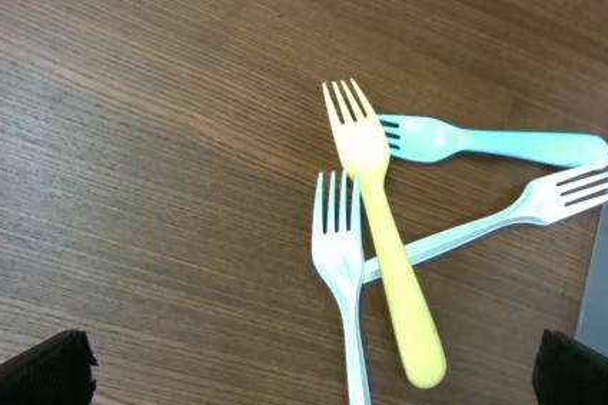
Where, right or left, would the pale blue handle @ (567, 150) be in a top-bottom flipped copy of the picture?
right
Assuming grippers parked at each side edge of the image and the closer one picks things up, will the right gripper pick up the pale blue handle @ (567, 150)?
yes
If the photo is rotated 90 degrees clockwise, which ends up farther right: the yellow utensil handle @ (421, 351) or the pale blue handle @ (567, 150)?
the pale blue handle
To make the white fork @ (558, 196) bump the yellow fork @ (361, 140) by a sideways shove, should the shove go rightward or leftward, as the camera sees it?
leftward
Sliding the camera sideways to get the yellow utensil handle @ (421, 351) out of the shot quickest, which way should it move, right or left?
left
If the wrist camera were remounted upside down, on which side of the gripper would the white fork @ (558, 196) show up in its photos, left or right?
left
